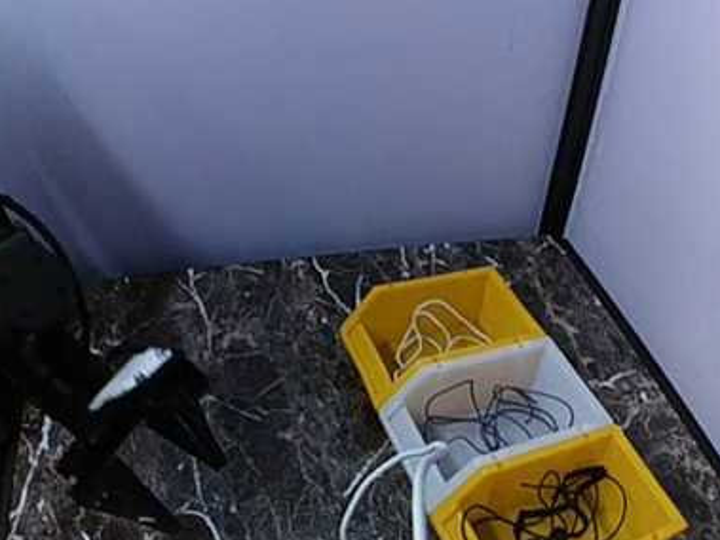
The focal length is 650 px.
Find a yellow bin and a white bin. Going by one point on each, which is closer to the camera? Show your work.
Yellow bin: at (641, 521), depth ≈ 52.4 cm
White bin: at (434, 398), depth ≈ 61.6 cm
Compare the depths: 52.4 < 61.6
Closer: yellow bin
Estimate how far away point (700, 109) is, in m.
0.641
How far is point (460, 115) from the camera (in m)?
0.823
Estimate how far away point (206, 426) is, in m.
0.489
